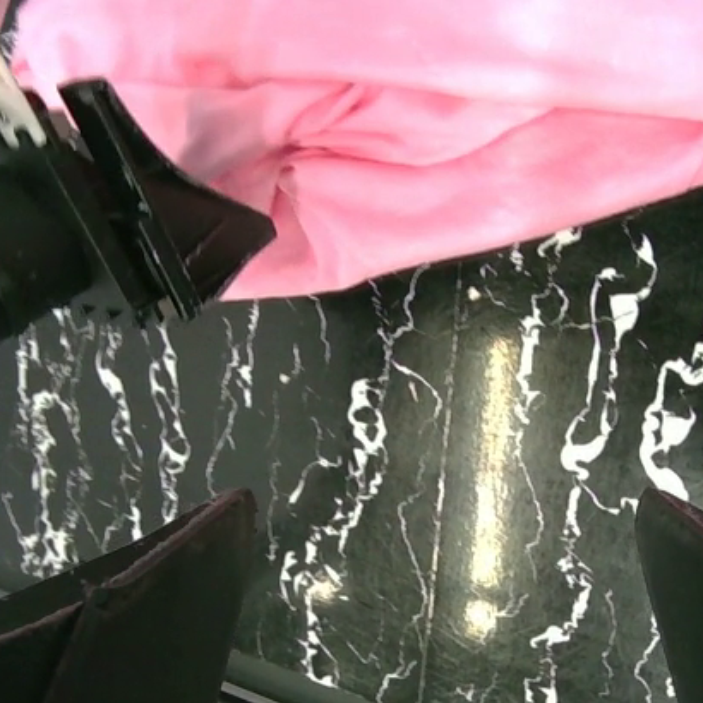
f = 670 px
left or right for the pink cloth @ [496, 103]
Right
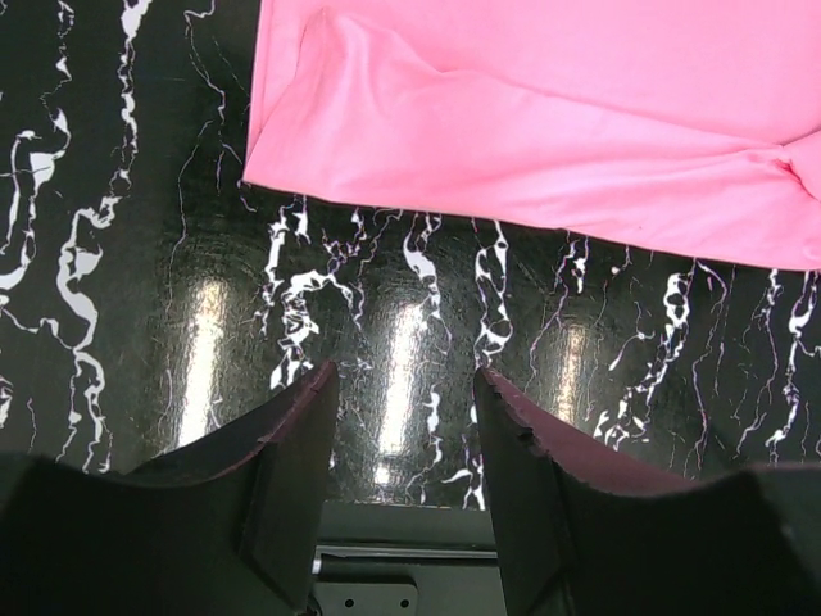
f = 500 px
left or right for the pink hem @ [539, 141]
Right
